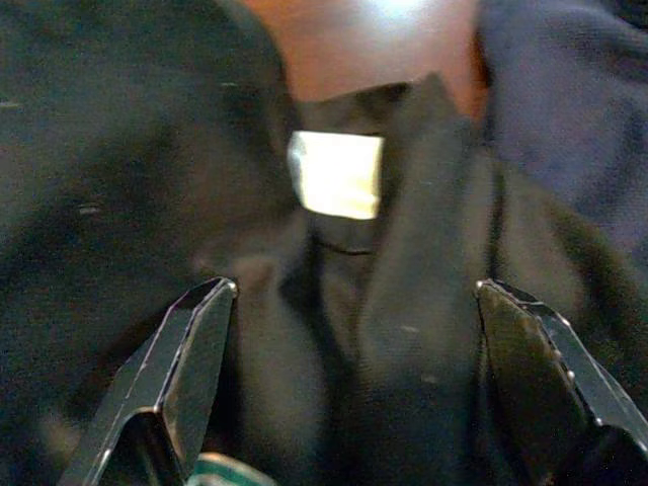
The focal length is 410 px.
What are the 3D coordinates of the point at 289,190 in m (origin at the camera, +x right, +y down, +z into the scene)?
(-0.010, -0.017, 0.128)

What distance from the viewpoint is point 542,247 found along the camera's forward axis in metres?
0.112

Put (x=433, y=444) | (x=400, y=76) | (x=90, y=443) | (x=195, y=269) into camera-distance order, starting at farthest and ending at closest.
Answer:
1. (x=400, y=76)
2. (x=195, y=269)
3. (x=433, y=444)
4. (x=90, y=443)

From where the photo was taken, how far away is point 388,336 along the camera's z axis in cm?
9.7

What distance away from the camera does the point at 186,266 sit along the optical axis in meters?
0.113

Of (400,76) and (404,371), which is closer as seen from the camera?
(404,371)

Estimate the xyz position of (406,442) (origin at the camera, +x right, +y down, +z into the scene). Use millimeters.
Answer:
(18, 42, 87)

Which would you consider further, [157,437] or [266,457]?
[266,457]

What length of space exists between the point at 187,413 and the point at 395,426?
4.3cm

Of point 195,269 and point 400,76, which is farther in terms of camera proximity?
point 400,76

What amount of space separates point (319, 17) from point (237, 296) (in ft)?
0.526

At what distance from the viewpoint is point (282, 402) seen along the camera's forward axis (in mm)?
95

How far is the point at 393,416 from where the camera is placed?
8.9 centimetres

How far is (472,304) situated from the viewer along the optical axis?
4.12 inches

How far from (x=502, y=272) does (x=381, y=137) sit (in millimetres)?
60

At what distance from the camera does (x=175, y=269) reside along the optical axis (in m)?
0.112

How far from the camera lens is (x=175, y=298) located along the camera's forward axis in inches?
4.36

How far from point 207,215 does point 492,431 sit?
0.296 feet

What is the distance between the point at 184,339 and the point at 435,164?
85 mm

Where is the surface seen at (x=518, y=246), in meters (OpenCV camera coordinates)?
(0.054, 0.000, 0.112)

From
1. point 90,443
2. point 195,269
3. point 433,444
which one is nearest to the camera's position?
point 90,443

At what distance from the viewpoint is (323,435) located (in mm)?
91

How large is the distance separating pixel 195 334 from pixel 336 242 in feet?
0.192
